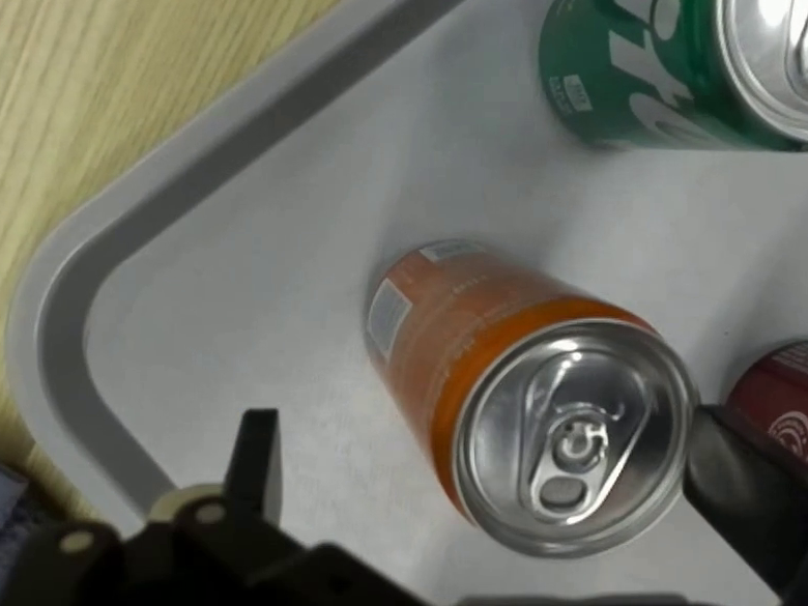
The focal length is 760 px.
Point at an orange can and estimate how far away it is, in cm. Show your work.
Pixel: (539, 385)
Edges: (469, 519), (573, 287)
Apparent size = √((573 − 469)² + (519 − 287)²) = 254 px
Physical size ≈ 5.3 cm
Distance = focal length × physical size ÷ apparent size = 760 × 5.3 ÷ 254 = 15.9 cm
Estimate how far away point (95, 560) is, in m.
0.101
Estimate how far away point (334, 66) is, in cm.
22.5
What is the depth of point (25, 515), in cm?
24.7
